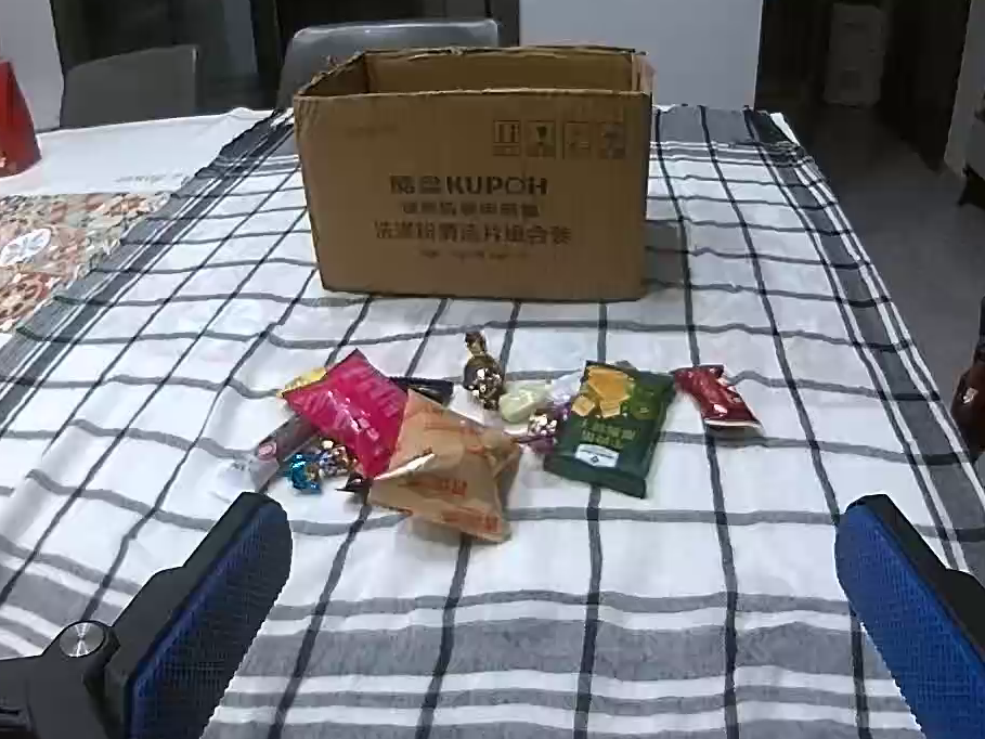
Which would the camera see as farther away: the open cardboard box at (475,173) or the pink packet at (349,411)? open cardboard box
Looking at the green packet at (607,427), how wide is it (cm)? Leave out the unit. 5
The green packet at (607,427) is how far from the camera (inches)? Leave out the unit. 13
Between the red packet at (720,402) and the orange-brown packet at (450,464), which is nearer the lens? orange-brown packet
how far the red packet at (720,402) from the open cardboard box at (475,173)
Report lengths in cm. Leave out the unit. 20
